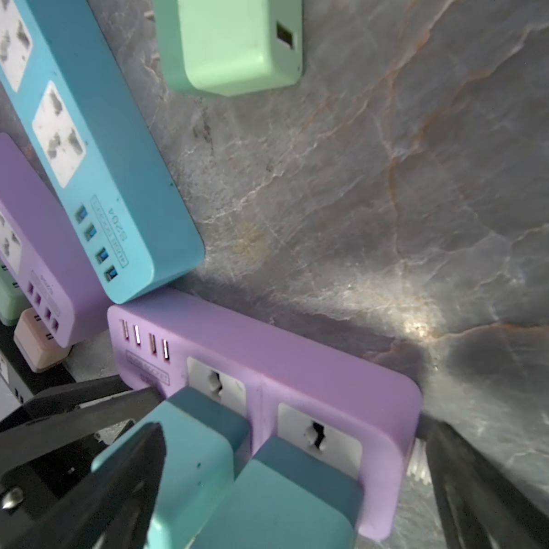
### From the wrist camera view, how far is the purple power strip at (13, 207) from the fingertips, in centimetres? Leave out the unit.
22.7

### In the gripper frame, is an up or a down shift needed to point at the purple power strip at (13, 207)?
up

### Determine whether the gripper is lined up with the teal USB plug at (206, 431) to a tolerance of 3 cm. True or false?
False

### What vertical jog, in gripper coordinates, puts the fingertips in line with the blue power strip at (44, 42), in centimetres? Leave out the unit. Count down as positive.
-10.8

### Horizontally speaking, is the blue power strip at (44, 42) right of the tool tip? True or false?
False

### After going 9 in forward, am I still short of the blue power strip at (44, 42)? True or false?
False

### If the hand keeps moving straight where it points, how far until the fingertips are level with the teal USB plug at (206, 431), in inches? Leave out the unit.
0.8

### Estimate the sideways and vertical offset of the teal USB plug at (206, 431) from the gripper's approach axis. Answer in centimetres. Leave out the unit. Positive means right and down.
(-3.4, 2.2)

